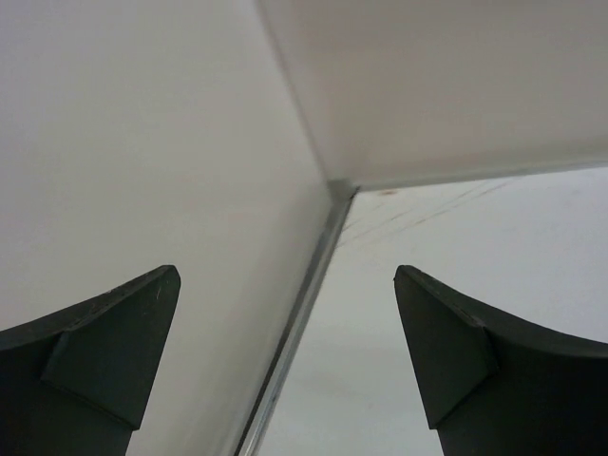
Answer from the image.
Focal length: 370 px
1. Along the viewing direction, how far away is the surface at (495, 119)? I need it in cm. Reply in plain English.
Looking through the camera, the surface at (495, 119) is about 50.3 cm away.
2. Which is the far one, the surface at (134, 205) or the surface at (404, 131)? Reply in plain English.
From the camera's viewpoint, the farther of the surface at (134, 205) and the surface at (404, 131) is the surface at (404, 131).
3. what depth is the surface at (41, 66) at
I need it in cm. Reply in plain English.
Relative to the camera, the surface at (41, 66) sits at a depth of 27.3 cm.
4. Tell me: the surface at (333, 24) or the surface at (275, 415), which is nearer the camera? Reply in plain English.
Comparing the surface at (333, 24) and the surface at (275, 415), the smaller distance from the camera belongs to the surface at (275, 415).
